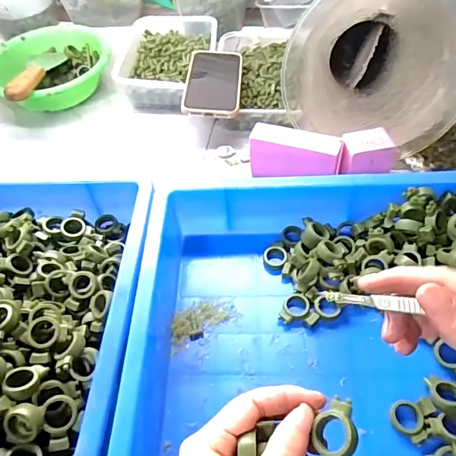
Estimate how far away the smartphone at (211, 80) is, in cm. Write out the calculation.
Edge pixels: (214, 51), (214, 117)
Actual span across the line of sight ~ 9.8 cm
Span in pixels = 117 - 51 = 66 px
Focal length ~ 400 px
Depth = focal length * actual span / span in pixels = 400 * 9.8 / 66 = 59.4 cm
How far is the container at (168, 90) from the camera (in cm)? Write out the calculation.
Edge pixels: (122, 49), (215, 48)
Actual span across the line of sight ~ 16.0 cm
Span in pixels = sqrt((215 - 122)**2 + (49 - 48)**2) = 93 px
Depth = focal length * actual span / span in pixels = 400 * 16.0 / 93 = 68.8 cm
